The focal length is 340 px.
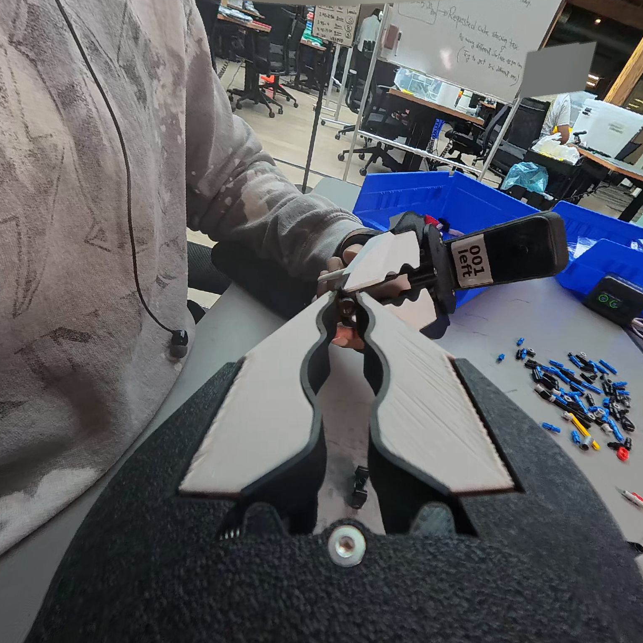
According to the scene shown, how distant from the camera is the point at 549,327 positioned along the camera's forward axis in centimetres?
46.5

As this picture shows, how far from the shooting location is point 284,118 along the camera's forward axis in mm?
4306

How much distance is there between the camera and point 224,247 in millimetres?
418

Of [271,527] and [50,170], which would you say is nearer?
[271,527]

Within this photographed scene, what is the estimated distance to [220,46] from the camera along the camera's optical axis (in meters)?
4.099

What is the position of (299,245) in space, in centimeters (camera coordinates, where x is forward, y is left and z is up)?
(36.9, 2.1, 8.1)

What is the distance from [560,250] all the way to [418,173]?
39.2cm

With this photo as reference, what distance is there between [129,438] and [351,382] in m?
0.172

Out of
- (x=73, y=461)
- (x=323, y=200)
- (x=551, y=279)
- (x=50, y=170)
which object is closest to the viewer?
(x=50, y=170)

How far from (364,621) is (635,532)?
342 mm

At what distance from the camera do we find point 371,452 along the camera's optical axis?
0.074m

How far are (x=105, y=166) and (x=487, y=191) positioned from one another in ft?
2.010

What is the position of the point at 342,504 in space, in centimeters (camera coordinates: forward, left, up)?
(22.2, -1.5, -12.2)

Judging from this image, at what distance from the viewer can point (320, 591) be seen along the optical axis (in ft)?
0.151

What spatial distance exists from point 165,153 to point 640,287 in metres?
0.691

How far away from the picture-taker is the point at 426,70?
2047mm

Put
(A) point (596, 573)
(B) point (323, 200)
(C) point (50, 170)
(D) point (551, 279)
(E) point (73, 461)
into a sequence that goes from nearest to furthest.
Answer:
(A) point (596, 573), (C) point (50, 170), (E) point (73, 461), (B) point (323, 200), (D) point (551, 279)

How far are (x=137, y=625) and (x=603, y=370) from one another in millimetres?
525

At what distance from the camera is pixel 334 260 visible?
0.872ft

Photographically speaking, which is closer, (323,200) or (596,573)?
(596,573)

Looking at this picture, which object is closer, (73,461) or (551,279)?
(73,461)

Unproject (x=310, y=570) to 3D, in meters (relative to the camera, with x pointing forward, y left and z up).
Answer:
(0.048, 0.001, -0.036)

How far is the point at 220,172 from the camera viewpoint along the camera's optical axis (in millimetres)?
380
